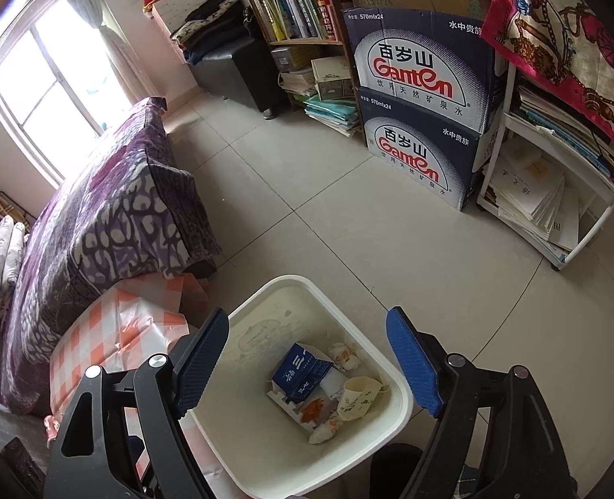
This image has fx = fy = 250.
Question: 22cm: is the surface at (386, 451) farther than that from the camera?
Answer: Yes

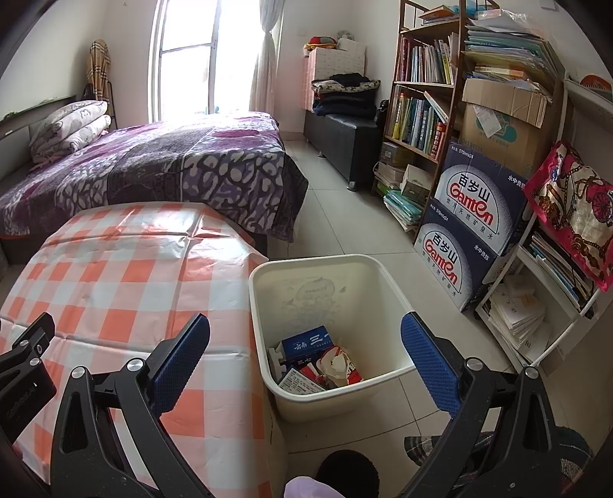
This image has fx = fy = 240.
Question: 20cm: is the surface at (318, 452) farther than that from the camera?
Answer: Yes

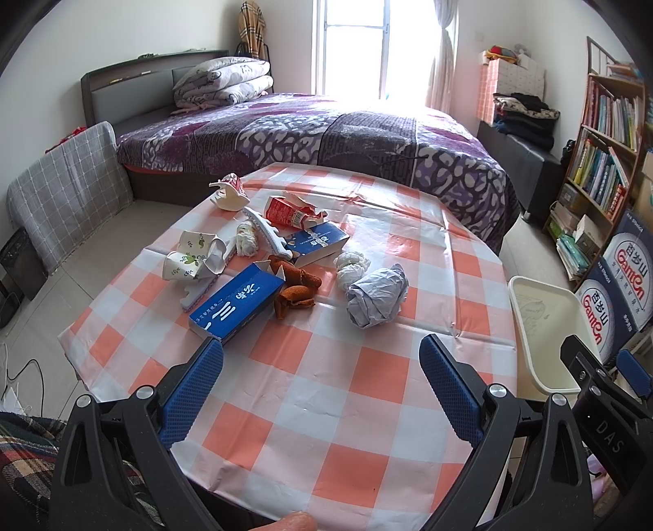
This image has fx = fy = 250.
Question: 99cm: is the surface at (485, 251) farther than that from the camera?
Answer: No

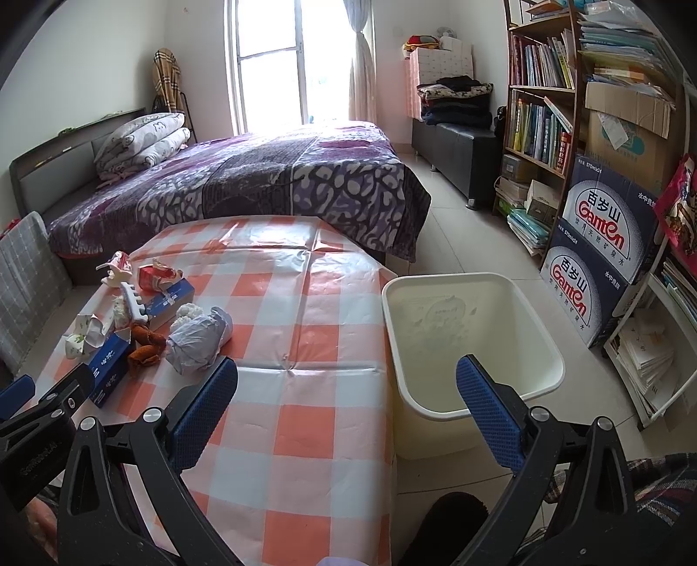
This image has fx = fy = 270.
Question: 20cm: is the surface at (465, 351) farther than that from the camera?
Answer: Yes

